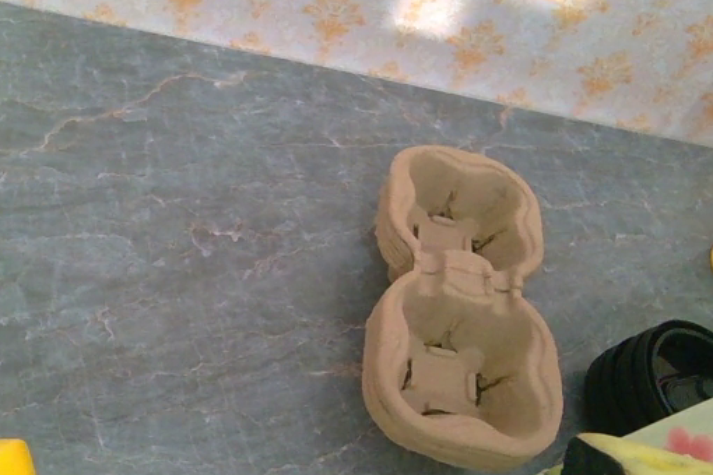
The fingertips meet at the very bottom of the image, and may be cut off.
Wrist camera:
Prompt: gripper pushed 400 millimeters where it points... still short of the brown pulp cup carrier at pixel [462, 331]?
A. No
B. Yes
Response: A

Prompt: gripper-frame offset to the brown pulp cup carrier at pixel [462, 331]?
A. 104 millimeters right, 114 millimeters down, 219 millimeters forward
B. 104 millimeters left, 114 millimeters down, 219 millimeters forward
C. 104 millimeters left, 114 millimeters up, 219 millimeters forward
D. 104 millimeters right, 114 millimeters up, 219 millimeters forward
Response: A

